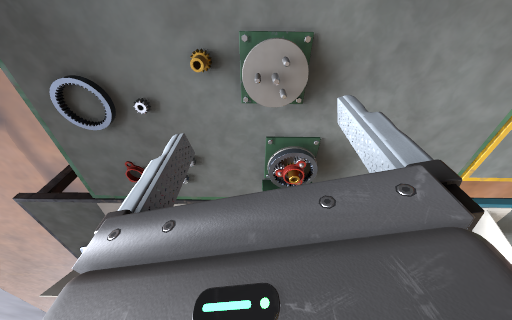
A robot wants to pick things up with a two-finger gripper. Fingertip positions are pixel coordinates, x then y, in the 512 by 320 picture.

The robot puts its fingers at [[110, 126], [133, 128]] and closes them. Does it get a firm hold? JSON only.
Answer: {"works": false, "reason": "finger_hits_object"}

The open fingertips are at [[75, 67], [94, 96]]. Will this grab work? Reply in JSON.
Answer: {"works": true}

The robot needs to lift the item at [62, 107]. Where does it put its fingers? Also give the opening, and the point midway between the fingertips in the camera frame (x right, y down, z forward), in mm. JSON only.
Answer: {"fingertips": [[55, 73], [72, 90]], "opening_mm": 38, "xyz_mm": [-414, -168, 441]}

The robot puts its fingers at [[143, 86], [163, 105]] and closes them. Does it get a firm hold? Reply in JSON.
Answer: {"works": false, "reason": "misses"}

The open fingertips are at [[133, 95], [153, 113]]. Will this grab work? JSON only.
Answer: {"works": true}

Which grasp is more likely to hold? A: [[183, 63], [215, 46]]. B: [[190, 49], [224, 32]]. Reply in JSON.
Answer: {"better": "A", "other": "slips"}

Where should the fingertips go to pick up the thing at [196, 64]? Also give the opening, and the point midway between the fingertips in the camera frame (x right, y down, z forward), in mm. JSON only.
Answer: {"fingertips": [[181, 53], [220, 67]], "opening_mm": 76, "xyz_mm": [-107, -196, 401]}

